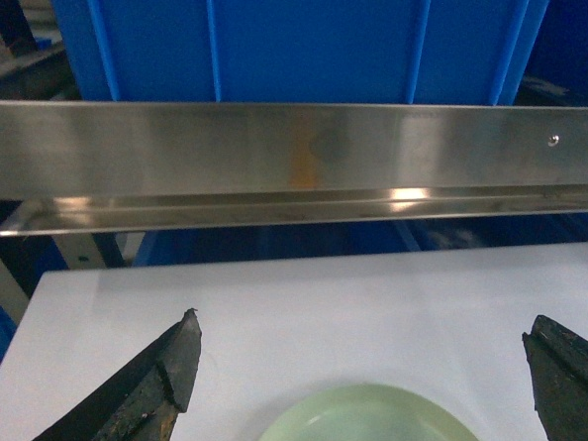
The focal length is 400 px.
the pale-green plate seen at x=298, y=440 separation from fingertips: 21 cm.
